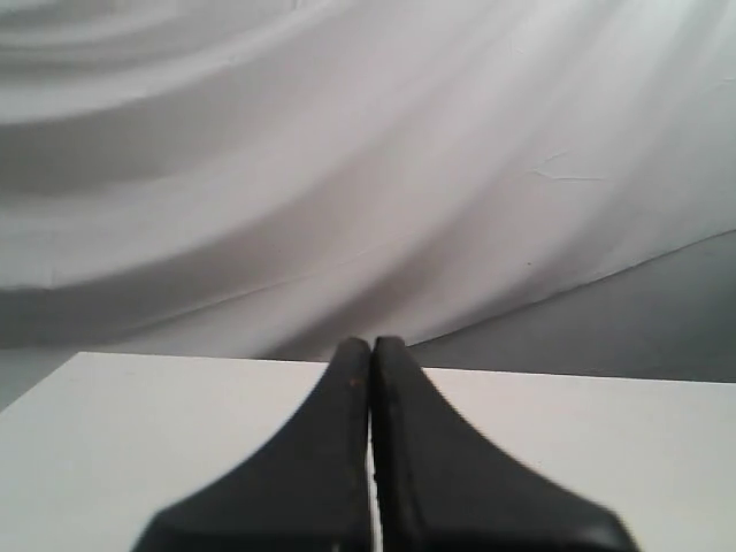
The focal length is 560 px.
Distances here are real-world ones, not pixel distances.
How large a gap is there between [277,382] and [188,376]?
0.380 feet

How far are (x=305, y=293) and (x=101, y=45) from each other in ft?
1.669

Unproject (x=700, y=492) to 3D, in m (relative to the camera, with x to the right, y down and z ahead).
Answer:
(0.301, 0.218, 0.513)

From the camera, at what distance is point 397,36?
860 millimetres

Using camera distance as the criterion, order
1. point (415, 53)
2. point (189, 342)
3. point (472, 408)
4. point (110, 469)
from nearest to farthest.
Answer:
point (110, 469)
point (472, 408)
point (415, 53)
point (189, 342)

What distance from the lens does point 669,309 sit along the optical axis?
944mm

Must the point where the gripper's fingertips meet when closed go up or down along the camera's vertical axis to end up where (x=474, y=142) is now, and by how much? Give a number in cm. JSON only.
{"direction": "up", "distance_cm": 19.8}

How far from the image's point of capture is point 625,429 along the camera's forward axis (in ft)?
1.976

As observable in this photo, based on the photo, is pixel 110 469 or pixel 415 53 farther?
pixel 415 53

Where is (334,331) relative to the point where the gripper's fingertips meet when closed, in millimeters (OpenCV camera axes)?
(-56, 107, 845)

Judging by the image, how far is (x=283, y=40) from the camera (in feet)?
2.867

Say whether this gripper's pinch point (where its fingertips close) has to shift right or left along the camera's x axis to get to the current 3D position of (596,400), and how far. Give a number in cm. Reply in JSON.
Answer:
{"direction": "right", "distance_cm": 26.1}

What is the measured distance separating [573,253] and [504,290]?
0.403 ft

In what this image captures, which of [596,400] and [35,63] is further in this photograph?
[35,63]

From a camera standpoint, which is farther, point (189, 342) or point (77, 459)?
point (189, 342)

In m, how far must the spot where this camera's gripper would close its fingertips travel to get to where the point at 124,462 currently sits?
0.531

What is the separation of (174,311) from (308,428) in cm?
97.5

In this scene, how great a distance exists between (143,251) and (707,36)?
3.028 ft

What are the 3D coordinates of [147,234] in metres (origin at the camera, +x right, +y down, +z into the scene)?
(-0.365, -0.028, 0.951)

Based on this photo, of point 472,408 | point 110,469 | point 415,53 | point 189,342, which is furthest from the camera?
point 189,342

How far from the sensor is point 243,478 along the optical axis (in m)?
0.065

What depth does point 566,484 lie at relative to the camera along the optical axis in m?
0.523

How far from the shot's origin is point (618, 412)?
63.2 centimetres

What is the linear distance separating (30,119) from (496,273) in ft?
2.600

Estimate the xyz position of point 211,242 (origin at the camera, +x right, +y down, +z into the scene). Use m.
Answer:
(-0.255, -0.014, 0.933)

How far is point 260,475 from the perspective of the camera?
6.5cm

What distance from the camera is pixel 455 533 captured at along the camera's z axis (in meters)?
0.051
